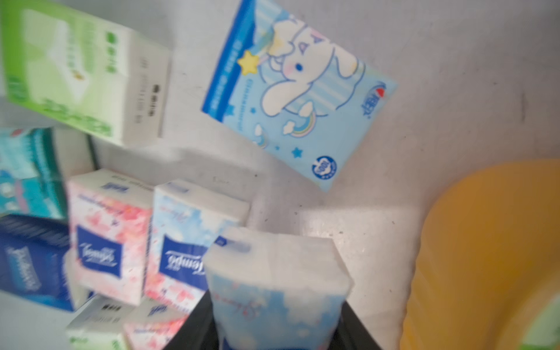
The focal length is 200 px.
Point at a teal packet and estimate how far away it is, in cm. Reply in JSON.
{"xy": [294, 92], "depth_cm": 8.5}
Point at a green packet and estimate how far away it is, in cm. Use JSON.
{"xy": [86, 72], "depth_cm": 9.1}
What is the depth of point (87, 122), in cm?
9.8
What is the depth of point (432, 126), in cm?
10.3
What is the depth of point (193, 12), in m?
0.10
